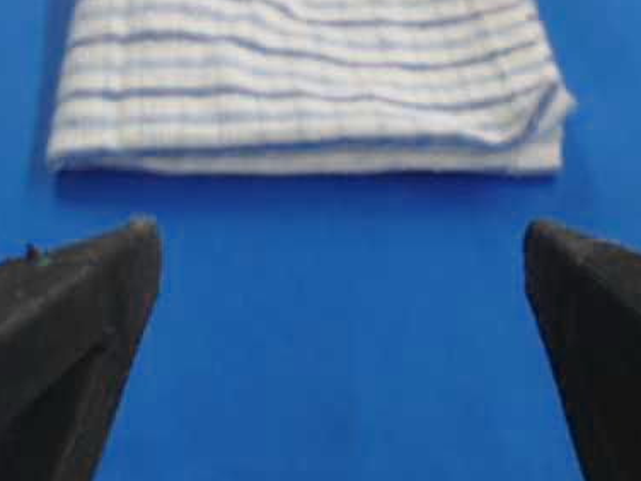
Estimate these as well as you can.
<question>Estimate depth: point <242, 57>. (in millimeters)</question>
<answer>395 millimeters from the camera.</answer>
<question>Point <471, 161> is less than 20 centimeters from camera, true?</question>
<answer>no</answer>
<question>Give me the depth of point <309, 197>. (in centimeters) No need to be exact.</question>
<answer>Point <309, 197> sits about 38 centimeters away.</answer>
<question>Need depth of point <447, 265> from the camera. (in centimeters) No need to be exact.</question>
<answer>Roughly 36 centimeters.</answer>
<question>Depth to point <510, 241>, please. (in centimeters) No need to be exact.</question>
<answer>About 37 centimeters.</answer>
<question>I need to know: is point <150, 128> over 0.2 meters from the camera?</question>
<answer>yes</answer>
